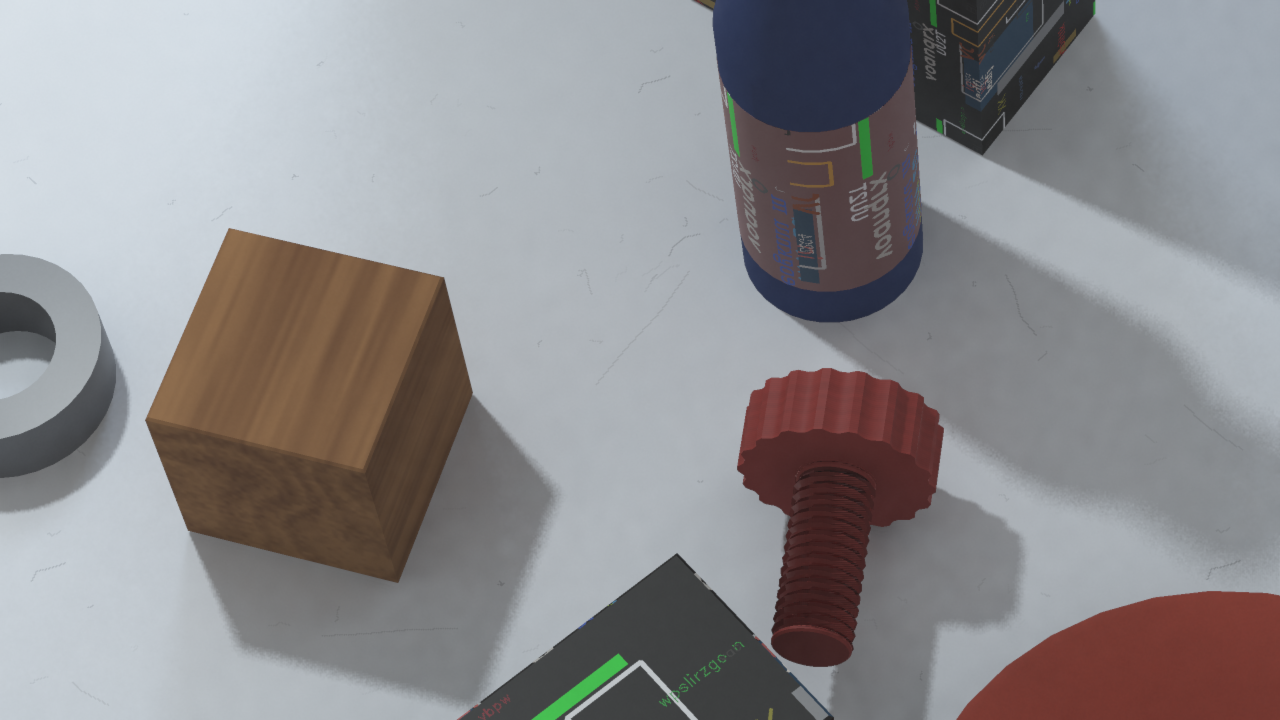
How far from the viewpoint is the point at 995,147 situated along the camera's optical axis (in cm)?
106.6

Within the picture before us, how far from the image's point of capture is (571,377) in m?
1.04

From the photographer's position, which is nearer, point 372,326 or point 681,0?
point 372,326

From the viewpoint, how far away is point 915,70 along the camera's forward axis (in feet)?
3.45

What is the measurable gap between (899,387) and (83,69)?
10.16 inches

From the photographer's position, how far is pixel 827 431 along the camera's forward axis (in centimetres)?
97.3

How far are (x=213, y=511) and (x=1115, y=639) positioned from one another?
0.22 m

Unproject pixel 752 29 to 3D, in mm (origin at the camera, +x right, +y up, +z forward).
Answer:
(26, 76, 953)

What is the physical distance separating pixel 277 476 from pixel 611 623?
10.6 cm

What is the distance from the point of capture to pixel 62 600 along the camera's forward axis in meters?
1.02

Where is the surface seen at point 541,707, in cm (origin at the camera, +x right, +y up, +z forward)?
(-2.2, -7.7, 91.4)

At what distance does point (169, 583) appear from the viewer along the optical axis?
40.26 inches

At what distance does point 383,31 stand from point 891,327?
0.544 ft

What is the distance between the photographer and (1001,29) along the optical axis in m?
1.03

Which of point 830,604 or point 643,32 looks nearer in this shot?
point 830,604

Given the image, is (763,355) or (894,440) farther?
(763,355)

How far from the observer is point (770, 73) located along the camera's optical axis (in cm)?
95.7
